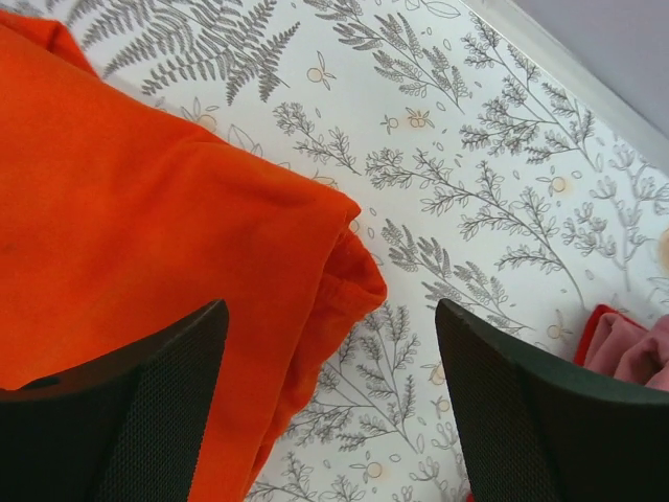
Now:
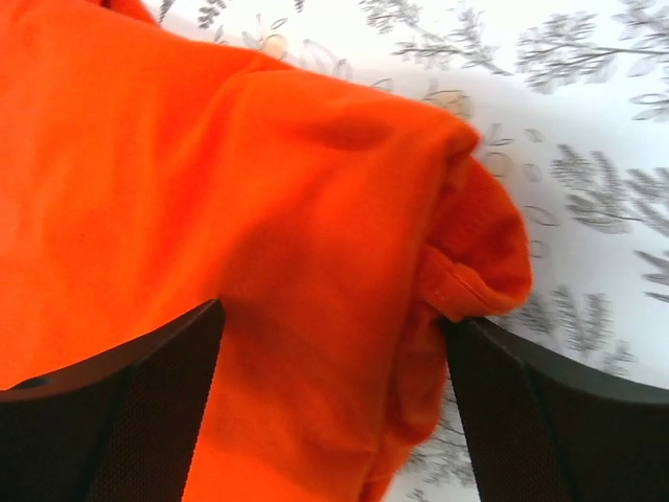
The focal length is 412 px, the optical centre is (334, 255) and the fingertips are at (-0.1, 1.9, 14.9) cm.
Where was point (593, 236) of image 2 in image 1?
[401, 272]
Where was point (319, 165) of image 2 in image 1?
[255, 213]
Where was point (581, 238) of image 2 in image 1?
[395, 273]
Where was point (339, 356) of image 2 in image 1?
[254, 344]
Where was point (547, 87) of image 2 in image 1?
[380, 186]
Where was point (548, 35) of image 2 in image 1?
[381, 157]
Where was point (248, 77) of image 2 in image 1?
[199, 146]
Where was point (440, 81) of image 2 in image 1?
[321, 170]
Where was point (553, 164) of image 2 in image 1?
[383, 229]
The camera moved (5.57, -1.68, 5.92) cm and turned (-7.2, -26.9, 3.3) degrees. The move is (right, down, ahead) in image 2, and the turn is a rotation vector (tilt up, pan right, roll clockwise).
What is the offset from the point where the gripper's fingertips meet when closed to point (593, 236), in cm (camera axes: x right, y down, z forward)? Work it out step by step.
In image 1: (401, 272)
Lens distortion: too large to triangulate
Depth ≈ 13.4 cm
Right of the camera = (x - centre x) * depth / focal length = (593 - 334) * 13.4 / 412 = 8.4 cm
Down from the camera = (y - centre y) * depth / focal length = (236 - 255) * 13.4 / 412 = -0.6 cm
Offset = (right, down, depth) - fingertips = (8.4, -0.6, 13.4) - (-0.1, 1.9, 14.9) = (8.5, -2.5, -1.5) cm
Between the fingers? no
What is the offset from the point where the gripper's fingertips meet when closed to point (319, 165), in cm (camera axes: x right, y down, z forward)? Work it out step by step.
In image 1: (255, 213)
Lens distortion: small
Without the rotation = (255, 213) rotated by (7.2, 26.9, -3.3) degrees = (449, 156)
Parallax in x = 449 - 319 = 130 px
Pixels from centre = 449 - 334 = 115 px
Depth = (focal length * move right - pixels from centre * move ahead) / parallax = (412 * 5.57 - 115 * 5.92) / 130 = (2294.84 - 680.8) / 130 = 1614.04 / 130 = 12.4 cm
Right of the camera = (x - centre x) * depth / focal length = (319 - 334) * 12.4 / 412 = -0.5 cm
Down from the camera = (y - centre y) * depth / focal length = (165 - 255) * 12.4 / 412 = -2.7 cm
Offset = (right, down, depth) - fingertips = (-0.5, -2.7, 12.4) - (-0.1, 1.9, 14.9) = (-0.4, -4.6, -2.5) cm
Between the fingers? no
